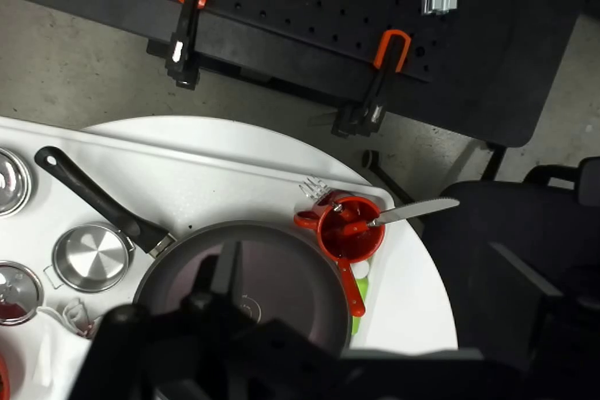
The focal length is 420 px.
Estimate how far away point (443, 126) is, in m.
0.49
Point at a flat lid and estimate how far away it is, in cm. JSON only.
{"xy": [6, 292], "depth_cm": 60.0}
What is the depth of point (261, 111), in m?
1.32
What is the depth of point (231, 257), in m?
0.14
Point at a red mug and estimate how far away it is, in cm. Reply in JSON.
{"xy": [350, 228], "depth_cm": 57.5}
